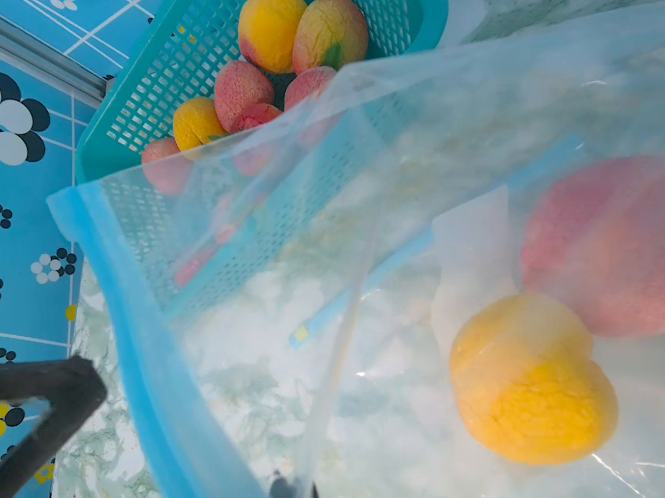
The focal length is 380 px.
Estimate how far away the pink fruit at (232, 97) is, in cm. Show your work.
Actual size ≈ 5.8 cm
Edge pixels: (216, 112), (261, 72)
Size in pixels = √((261 - 216)² + (112 - 72)²) = 60 px
Distance = focal length · actual size / size in pixels = 380 · 5.8 / 60 = 36.7 cm
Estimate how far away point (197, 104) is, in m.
0.418
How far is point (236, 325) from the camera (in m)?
0.372
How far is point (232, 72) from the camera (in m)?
0.375
